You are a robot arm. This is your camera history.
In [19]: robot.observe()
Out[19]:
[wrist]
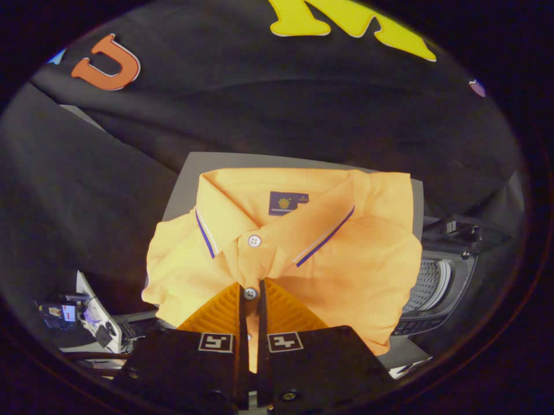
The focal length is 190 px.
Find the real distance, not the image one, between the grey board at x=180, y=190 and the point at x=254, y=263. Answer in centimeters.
approx. 22.2 cm

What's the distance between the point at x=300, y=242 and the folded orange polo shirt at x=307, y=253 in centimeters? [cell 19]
approx. 1.1 cm

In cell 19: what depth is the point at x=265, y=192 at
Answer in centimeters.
approx. 17.7 cm

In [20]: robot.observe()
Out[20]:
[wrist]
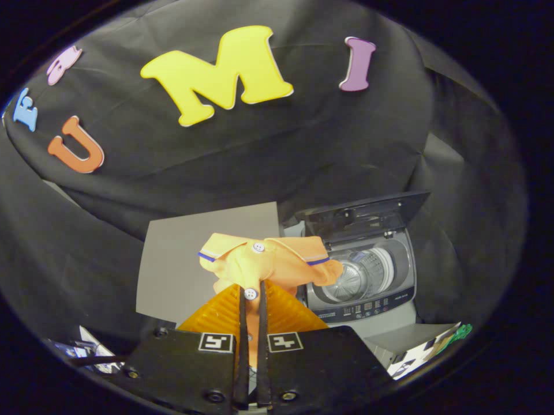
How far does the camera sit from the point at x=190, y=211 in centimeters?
approx. 95.4 cm

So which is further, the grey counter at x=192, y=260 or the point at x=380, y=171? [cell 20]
the point at x=380, y=171

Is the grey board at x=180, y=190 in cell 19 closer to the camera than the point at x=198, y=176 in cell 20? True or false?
true

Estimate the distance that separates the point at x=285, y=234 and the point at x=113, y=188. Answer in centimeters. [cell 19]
approx. 86.0 cm

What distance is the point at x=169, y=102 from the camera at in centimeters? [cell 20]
approx. 37.6 cm

